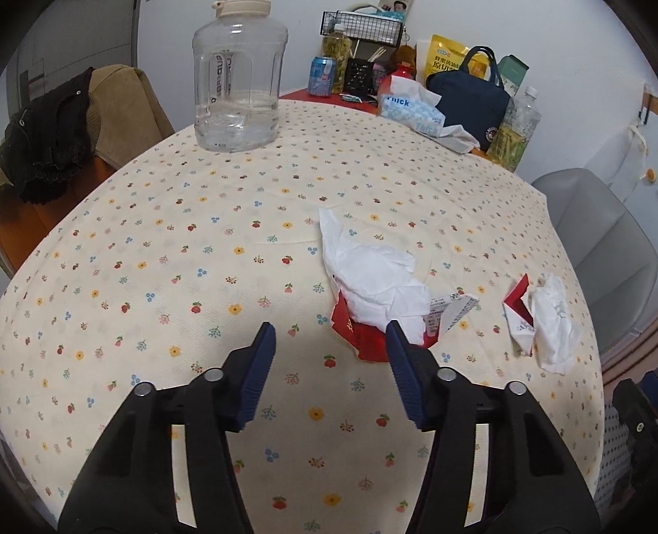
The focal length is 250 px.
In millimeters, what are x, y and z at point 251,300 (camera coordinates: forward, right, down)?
(155, -49, 24)

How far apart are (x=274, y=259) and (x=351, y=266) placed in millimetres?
56

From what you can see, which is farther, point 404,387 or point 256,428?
point 256,428

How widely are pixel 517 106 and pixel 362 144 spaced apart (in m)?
0.412

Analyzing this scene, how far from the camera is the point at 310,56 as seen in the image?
0.728 m

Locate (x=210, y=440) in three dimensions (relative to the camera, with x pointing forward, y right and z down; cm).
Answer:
(4.6, -2.9, 4.4)

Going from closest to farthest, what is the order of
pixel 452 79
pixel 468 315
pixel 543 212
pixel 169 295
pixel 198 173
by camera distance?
1. pixel 169 295
2. pixel 468 315
3. pixel 198 173
4. pixel 543 212
5. pixel 452 79

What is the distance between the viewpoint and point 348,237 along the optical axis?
8.22 inches

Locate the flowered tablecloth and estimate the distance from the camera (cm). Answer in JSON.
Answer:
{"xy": [185, 247], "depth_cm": 17.4}

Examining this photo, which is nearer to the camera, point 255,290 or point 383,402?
point 383,402

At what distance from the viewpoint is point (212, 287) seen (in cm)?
15.5

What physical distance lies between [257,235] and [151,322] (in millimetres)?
104

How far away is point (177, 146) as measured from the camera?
0.282 meters

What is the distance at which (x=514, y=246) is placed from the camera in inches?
10.03

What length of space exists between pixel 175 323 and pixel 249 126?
250 millimetres

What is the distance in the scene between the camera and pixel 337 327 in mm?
145

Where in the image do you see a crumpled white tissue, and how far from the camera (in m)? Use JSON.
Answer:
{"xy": [370, 275], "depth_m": 0.161}

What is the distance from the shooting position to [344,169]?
11.24 inches

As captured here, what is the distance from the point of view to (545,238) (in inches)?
11.64

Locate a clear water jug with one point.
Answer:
(239, 78)
